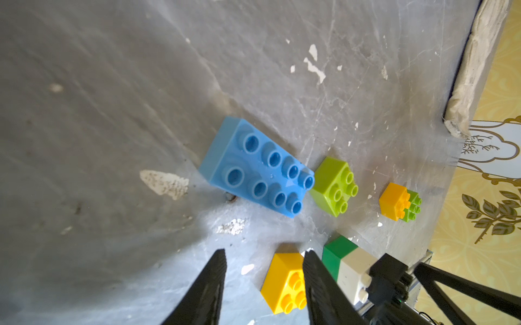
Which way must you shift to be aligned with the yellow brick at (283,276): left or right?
Right, as far as I can tell.
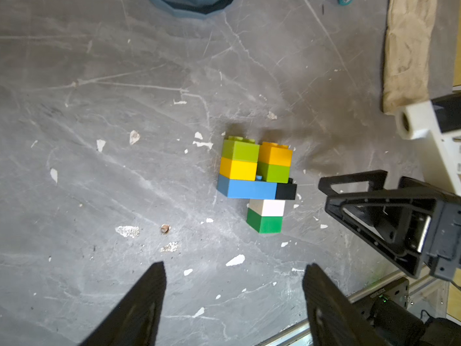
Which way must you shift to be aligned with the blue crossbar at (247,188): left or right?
Right, as far as I can tell.
